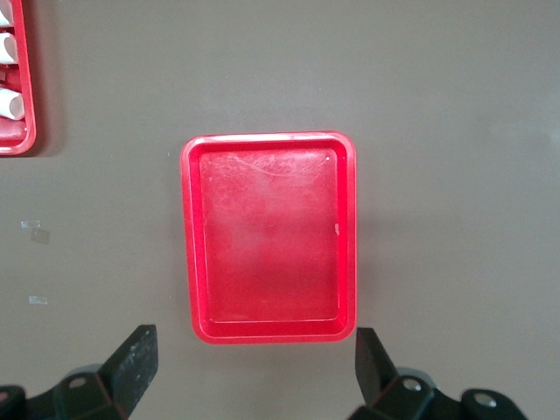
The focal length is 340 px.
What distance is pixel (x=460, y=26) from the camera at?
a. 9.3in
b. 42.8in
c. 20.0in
c. 20.0in
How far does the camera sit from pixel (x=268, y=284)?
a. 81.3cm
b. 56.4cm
b. 56.4cm
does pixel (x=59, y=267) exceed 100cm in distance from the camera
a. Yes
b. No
b. No
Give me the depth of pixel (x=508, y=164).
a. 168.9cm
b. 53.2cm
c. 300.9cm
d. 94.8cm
b. 53.2cm
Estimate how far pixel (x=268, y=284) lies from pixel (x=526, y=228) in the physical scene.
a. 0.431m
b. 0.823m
a. 0.431m
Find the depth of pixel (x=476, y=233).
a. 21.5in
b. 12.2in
a. 21.5in
